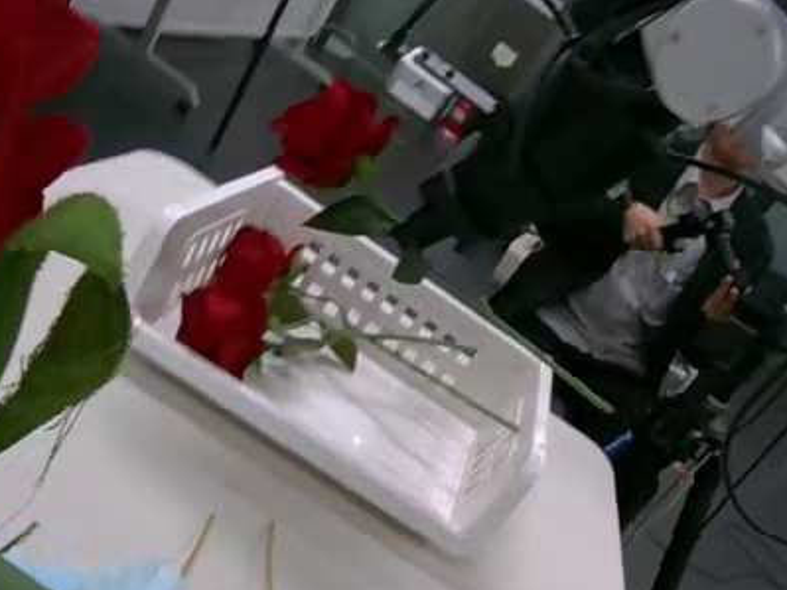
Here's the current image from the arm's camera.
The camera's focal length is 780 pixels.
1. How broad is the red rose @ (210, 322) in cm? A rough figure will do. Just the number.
7
